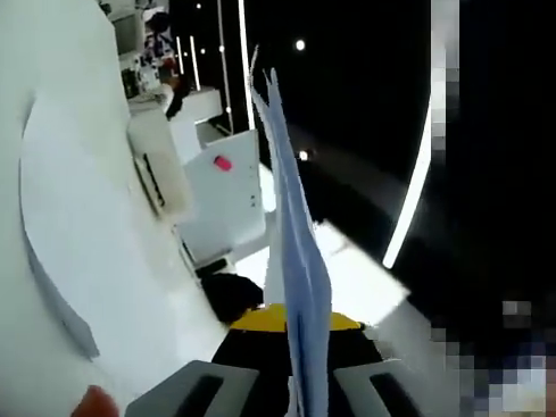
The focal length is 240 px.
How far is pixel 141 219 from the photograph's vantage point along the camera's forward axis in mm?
490

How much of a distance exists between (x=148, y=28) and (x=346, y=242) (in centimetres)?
348.0

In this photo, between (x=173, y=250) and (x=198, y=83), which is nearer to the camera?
(x=173, y=250)

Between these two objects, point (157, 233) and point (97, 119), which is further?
point (157, 233)

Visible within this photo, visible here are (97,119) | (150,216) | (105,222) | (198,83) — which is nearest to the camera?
(105,222)

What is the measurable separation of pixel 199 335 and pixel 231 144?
3.219 ft

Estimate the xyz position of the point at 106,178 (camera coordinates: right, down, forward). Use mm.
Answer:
(-272, -42, 305)

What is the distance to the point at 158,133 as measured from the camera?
67.6 centimetres

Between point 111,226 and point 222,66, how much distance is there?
5.43m

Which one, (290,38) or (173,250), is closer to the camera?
(173,250)

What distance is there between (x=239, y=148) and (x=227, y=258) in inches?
35.49

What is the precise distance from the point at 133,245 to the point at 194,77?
660.5 centimetres

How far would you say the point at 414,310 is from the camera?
226.4cm

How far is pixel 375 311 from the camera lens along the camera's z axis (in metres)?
2.35

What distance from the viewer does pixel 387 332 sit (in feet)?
6.95

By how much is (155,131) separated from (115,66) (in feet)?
1.06

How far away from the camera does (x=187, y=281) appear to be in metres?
0.83

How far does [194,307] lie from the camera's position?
69.1cm

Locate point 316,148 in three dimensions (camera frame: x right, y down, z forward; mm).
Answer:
(547, -853, 3302)

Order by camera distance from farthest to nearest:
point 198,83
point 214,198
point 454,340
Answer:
point 198,83
point 454,340
point 214,198

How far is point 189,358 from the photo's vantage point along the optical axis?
0.31 m

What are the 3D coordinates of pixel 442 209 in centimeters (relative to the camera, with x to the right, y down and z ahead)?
(164.6, 3.2, 199.6)

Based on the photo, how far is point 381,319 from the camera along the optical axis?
2252 millimetres
